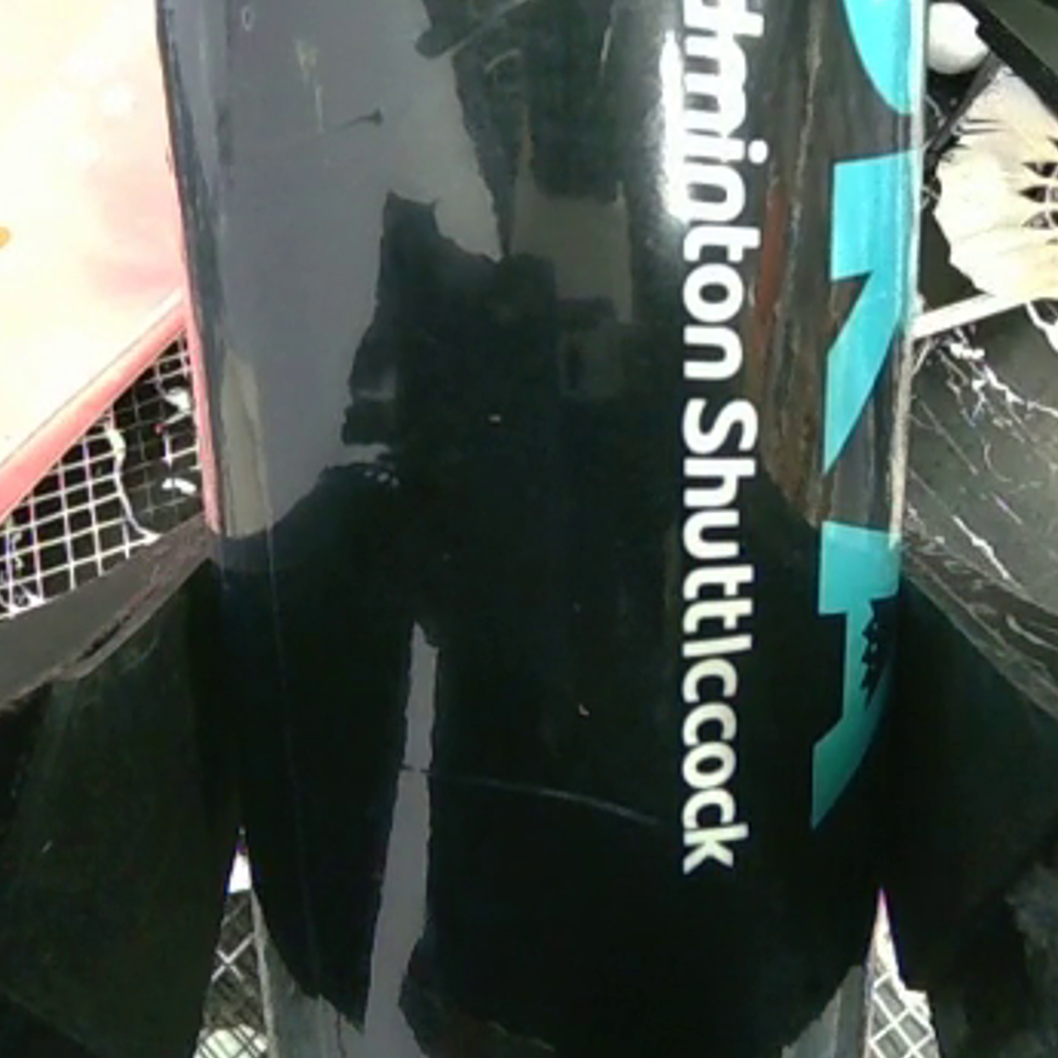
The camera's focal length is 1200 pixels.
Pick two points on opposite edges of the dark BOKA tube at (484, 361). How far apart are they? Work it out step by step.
Actual size ≈ 5.8 cm
Edges: (203, 361), (903, 361)
Apparent size = 903 − 203 = 700 px
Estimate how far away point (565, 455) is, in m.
0.086
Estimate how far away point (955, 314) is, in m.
0.387
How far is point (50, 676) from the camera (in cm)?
8.8
